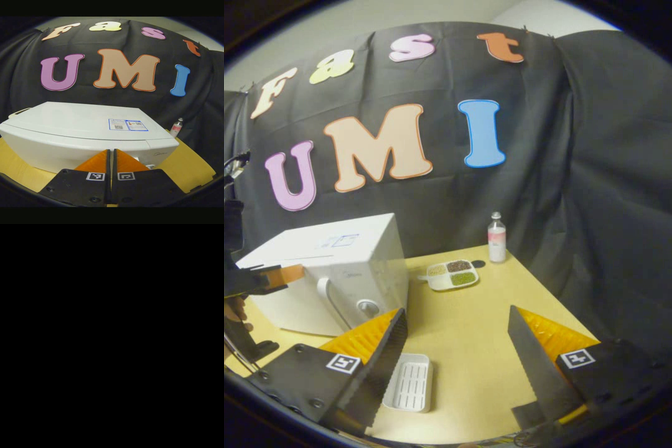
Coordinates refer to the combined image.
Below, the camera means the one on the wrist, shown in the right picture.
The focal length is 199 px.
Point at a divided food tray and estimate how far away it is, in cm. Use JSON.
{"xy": [452, 274], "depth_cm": 60.2}
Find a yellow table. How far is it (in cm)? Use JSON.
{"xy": [466, 335], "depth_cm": 37.1}
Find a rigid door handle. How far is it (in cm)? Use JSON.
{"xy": [323, 286], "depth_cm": 26.5}
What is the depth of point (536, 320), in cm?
10.9
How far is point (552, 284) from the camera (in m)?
0.881
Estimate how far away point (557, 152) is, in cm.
68.7
